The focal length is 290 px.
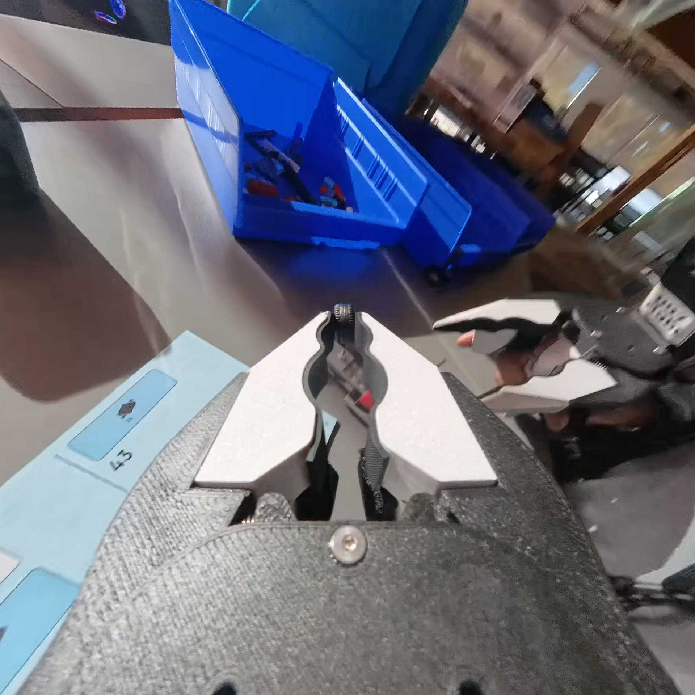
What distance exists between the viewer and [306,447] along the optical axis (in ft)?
0.23

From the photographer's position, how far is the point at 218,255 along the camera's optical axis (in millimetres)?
262

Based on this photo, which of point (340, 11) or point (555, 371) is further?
point (340, 11)

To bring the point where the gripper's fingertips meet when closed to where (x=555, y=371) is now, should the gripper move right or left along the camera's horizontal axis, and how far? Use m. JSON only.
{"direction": "right", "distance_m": 0.151}

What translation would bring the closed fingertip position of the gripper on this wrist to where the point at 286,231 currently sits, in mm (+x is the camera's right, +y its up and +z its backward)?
(-60, 96, -130)

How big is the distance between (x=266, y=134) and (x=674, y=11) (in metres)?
6.00

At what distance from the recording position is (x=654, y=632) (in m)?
0.19

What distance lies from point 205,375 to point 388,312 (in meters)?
0.20

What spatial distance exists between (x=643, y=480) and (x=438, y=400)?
0.30 m

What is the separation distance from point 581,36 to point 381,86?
6.57 metres

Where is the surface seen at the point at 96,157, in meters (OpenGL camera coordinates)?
(-0.223, 0.169, -0.260)

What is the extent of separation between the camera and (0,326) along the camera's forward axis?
0.16 meters

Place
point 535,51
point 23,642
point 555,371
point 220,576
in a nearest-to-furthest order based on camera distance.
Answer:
point 220,576
point 23,642
point 555,371
point 535,51

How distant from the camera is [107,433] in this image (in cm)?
15.3

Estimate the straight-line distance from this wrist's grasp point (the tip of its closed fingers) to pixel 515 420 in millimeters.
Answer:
268

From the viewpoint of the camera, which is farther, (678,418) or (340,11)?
(340,11)

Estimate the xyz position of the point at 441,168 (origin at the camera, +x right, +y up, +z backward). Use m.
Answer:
(0.179, 0.342, -0.559)

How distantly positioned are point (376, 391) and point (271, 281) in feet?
0.66

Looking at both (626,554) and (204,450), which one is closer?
(204,450)

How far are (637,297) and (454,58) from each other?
4231 millimetres

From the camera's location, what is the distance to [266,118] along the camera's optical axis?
1.435 ft

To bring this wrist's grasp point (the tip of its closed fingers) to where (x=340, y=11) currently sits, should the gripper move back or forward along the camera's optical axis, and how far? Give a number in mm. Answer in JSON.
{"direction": "forward", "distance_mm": 273}

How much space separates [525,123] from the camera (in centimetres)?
126.7

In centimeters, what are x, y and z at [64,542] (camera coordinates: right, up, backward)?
(-12.1, -8.4, -12.5)

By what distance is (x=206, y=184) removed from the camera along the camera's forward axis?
31.1 centimetres

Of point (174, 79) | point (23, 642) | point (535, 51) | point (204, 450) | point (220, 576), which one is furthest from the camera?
point (535, 51)

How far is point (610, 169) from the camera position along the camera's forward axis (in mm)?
1692
